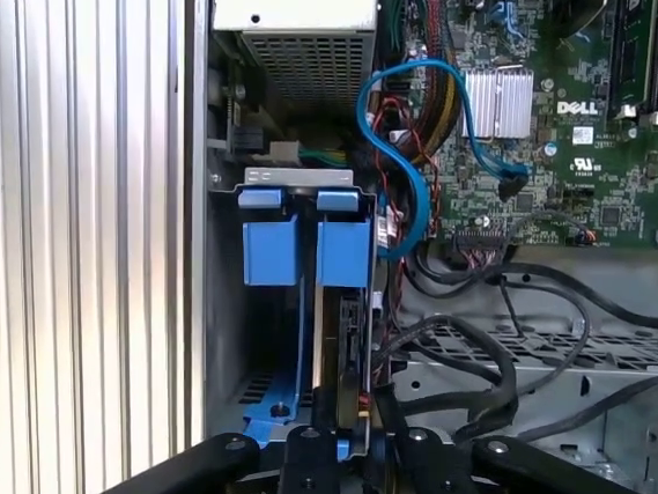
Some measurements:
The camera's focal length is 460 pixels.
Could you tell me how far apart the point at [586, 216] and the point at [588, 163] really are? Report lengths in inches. The distance is about 1.4 inches.
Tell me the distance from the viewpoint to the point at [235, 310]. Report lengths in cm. Estimated at 24.0 centimetres.
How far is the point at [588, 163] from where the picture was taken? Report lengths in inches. Depth: 12.3 inches.
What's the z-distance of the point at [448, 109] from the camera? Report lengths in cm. Somewhere near 25.2 centimetres.
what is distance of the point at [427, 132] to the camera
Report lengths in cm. About 25.9 centimetres.
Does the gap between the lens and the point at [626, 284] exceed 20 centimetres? yep
